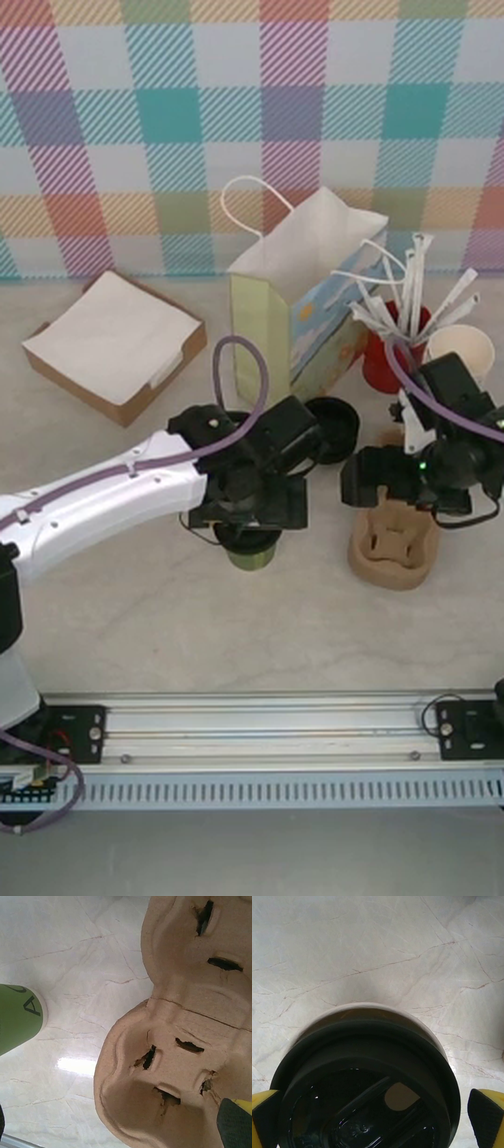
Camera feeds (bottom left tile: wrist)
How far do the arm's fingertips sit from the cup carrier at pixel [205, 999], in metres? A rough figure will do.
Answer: About 0.08 m.
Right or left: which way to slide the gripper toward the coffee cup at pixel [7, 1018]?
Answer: Left.
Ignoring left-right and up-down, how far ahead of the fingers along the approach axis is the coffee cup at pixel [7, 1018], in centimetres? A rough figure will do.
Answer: About 12 cm.
